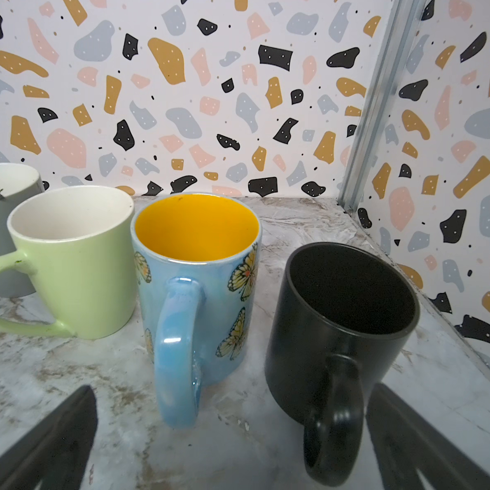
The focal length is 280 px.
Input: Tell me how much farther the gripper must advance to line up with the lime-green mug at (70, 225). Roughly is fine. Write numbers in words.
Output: Fourteen centimetres.
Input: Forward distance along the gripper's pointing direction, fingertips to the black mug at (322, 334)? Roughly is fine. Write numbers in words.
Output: Five centimetres.
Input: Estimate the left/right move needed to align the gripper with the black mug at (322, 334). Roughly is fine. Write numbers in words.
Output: Right by five centimetres.
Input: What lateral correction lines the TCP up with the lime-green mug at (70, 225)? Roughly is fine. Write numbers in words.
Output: Left by thirteen centimetres.
